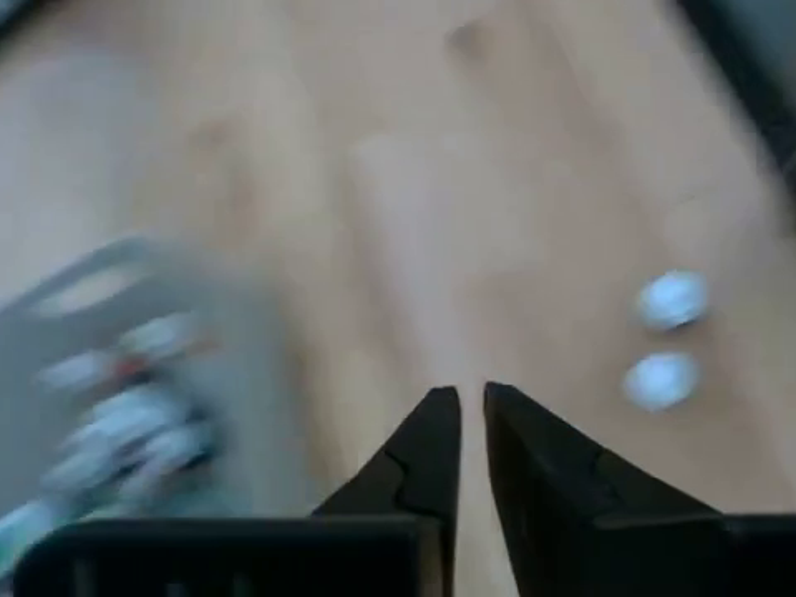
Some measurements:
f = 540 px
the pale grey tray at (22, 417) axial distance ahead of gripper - 14.9 centimetres
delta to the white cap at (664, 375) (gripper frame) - Right by 8.8 centimetres / down by 4.3 centimetres / forward by 9.2 centimetres
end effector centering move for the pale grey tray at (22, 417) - Left by 22.1 centimetres / down by 9.8 centimetres
